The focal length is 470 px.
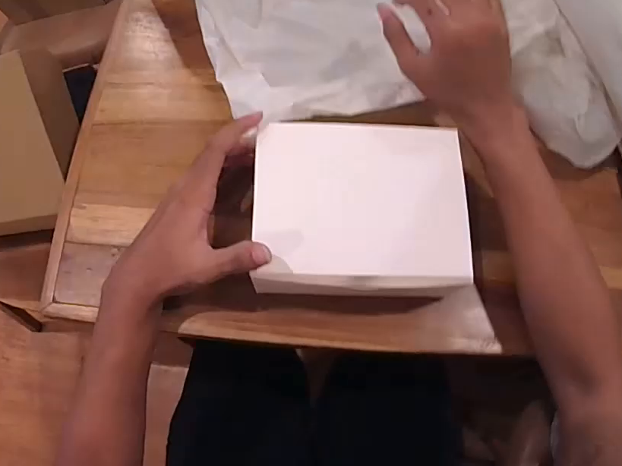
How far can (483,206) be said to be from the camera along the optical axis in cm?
41.4

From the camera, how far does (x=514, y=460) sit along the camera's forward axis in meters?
0.611

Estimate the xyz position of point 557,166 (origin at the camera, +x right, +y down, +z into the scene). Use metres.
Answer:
(0.266, -0.071, 0.450)

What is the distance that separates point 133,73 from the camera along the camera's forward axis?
1.501ft

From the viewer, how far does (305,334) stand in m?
0.383

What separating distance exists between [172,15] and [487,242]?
42.5cm

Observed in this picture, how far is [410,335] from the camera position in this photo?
386 mm

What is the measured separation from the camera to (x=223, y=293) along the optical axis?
0.384 meters

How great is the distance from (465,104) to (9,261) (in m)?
0.756

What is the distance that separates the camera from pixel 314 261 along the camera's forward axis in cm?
32.6

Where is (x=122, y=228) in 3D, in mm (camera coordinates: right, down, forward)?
(-173, -5, 408)

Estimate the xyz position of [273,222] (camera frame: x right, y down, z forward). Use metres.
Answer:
(-0.027, -0.008, 0.335)

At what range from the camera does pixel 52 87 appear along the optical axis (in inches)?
21.84

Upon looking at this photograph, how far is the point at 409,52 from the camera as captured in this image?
0.361 metres
